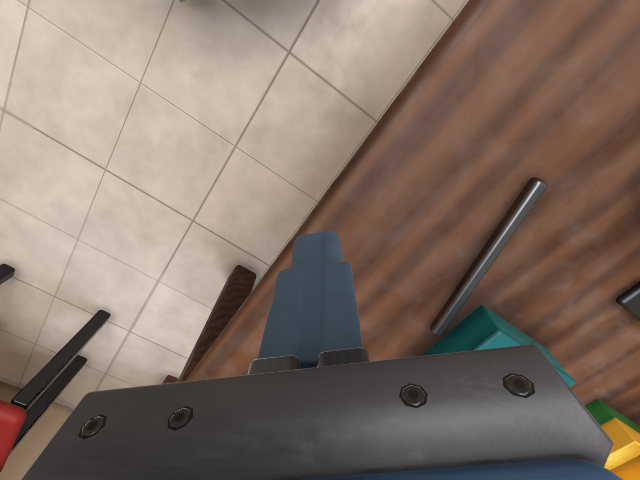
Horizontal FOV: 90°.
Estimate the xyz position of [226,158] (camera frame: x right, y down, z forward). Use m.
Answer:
(-0.306, -0.266, 1.049)

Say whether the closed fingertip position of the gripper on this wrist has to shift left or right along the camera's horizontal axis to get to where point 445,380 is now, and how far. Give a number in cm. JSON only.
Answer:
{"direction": "right", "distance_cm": 2.2}

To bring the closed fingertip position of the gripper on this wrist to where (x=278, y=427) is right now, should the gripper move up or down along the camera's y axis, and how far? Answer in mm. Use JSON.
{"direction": "down", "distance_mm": 24}

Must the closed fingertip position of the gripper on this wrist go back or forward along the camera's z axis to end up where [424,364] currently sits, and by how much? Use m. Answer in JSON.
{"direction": "back", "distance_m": 0.092}

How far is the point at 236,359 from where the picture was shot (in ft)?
1.51

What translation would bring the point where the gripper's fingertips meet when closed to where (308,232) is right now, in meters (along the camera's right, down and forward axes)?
(-0.014, -0.017, 0.216)

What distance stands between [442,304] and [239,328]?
0.884 feet

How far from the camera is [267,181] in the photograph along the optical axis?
108.2cm

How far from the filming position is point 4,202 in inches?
44.47

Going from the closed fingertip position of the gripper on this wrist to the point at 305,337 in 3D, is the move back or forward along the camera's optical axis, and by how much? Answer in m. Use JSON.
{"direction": "back", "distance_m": 0.065}

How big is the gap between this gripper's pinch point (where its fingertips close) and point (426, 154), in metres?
0.23

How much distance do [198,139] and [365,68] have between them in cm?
55.6

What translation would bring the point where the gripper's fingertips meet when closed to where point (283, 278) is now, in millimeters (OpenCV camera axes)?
(-14, 5, -38)

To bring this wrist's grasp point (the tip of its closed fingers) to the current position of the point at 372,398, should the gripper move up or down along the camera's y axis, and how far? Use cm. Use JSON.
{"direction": "down", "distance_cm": 2.0}

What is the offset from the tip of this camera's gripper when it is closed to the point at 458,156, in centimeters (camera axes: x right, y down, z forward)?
(14.1, -9.4, 17.4)

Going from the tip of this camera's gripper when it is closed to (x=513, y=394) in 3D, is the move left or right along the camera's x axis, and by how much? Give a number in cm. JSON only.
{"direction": "right", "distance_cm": 3.2}

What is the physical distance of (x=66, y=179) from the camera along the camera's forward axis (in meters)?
1.09

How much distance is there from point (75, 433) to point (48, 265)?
1.55 metres

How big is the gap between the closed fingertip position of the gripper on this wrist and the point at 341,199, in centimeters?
20.4

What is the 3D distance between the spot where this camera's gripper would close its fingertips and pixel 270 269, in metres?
0.26
